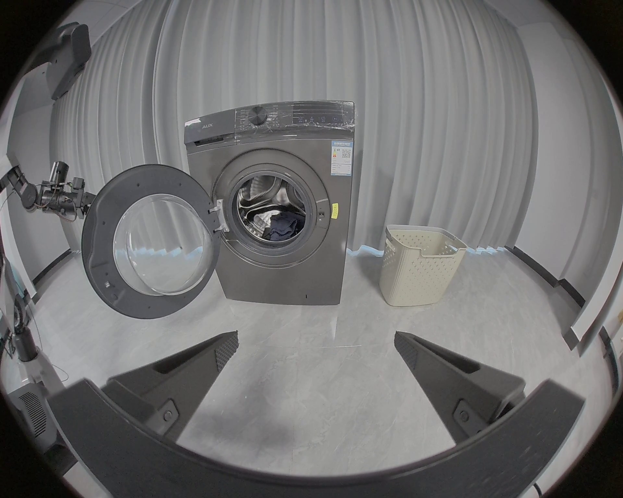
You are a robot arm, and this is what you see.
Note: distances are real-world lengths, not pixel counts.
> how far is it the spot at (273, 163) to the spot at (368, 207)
32.2 in.
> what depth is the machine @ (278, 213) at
34.7 in.
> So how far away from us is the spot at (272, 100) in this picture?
30.8 in.
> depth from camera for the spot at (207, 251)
22.0 in.
